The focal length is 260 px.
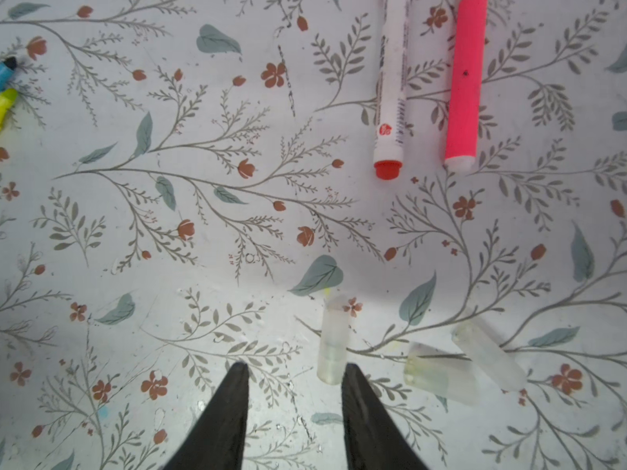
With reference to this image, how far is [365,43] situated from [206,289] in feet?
0.59

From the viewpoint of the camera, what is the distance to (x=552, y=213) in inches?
6.48

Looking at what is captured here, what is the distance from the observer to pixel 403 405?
0.527 ft

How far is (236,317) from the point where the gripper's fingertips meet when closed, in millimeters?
79

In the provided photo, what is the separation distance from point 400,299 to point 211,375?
12.4 centimetres

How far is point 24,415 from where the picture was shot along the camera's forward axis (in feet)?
0.53

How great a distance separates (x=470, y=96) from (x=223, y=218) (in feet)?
0.53

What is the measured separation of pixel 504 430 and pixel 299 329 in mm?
128

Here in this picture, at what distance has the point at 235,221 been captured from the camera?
0.541ft

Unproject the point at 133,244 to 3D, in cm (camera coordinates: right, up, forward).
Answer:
(-11.8, -0.6, 16.4)

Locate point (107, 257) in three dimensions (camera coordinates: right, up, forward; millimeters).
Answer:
(-136, -14, 164)

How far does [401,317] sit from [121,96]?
227mm

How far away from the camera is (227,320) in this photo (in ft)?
0.53

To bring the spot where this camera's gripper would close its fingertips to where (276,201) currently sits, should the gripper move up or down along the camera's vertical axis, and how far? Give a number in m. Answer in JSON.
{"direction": "up", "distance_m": 0.069}

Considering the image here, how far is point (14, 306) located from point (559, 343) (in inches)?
13.43

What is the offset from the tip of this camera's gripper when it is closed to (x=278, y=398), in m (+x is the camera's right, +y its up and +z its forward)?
(-0.014, -0.045, 0.066)

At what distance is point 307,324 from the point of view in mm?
162

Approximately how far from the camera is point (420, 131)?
0.17 metres

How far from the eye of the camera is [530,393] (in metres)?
0.16

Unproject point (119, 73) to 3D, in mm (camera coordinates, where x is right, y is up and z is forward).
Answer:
(-133, 104, 168)

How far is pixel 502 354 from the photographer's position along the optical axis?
156 millimetres

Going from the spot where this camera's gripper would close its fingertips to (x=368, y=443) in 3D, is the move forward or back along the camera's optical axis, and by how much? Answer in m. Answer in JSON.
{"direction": "back", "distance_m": 0.030}
